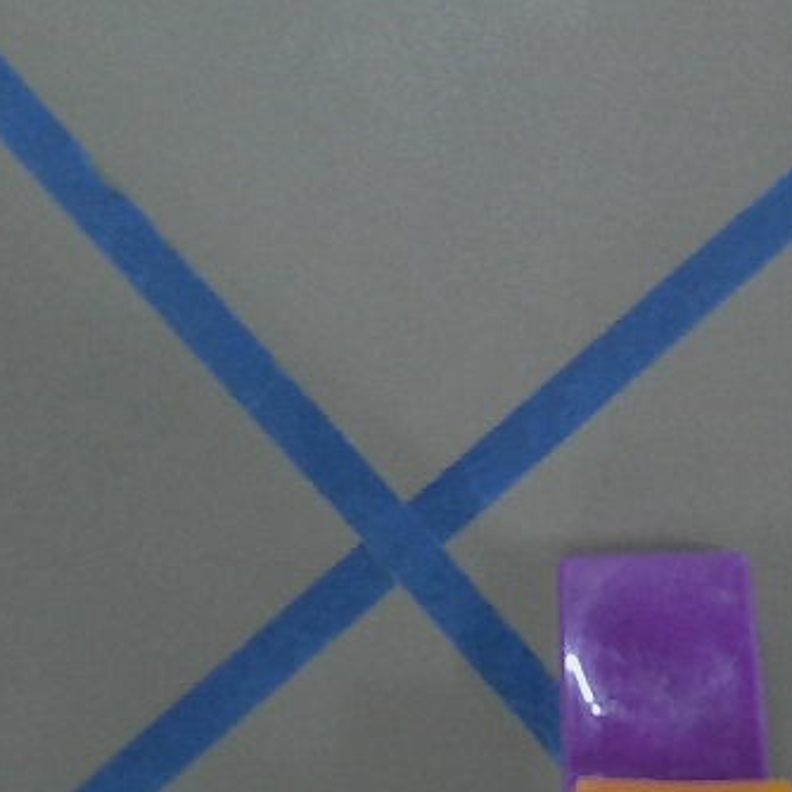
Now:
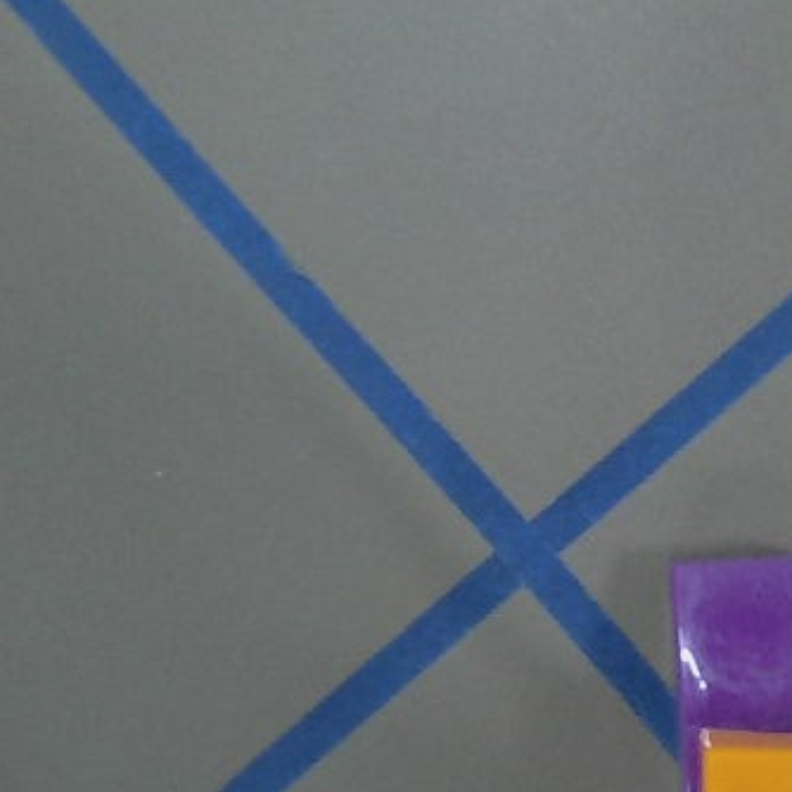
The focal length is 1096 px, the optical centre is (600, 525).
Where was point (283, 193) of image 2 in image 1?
[91, 87]
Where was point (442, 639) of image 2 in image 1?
[294, 653]
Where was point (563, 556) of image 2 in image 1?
[448, 546]
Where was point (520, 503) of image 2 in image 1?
[394, 480]
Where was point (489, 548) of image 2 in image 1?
[355, 538]
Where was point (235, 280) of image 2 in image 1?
[29, 197]
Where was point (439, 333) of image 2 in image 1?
[291, 264]
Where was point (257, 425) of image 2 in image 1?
[55, 381]
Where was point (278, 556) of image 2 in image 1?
[82, 548]
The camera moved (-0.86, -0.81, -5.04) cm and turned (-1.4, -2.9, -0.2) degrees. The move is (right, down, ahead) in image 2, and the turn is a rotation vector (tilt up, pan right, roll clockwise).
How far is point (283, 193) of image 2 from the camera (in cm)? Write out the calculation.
In image 1: (91, 87)
Lens distortion: small
With the camera's turn undone = (91, 87) rotated by (1.4, 2.9, 0.2) degrees = (154, 64)
Disparity in x = 154 − 283 = -129 px
Pixels from centre = 154 − 600 = -446 px
Depth = (focal length × move right − pixels from centre × move ahead) ÷ disparity = (1096 × (-0.86) − (-446) × (-5.04)) ÷ (-129) = (-942.56 − 2247.84) ÷ (-129) = -3190.4 ÷ (-129) = 24.7 cm
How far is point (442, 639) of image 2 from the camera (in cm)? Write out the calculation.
In image 1: (294, 653)
Lens distortion: small
With the camera's turn undone = (294, 653) rotated by (1.4, 2.9, 0.2) degrees = (353, 624)
Disparity in x = 353 − 442 = -89 px
Pixels from centre = 353 − 600 = -247 px
Depth = (focal length × move right − pixels from centre × move ahead) ÷ disparity = (1096 × (-0.86) − (-247) × (-5.04)) ÷ (-89) = (-942.56 − 1244.88) ÷ (-89) = -2187.44 ÷ (-89) = 24.6 cm
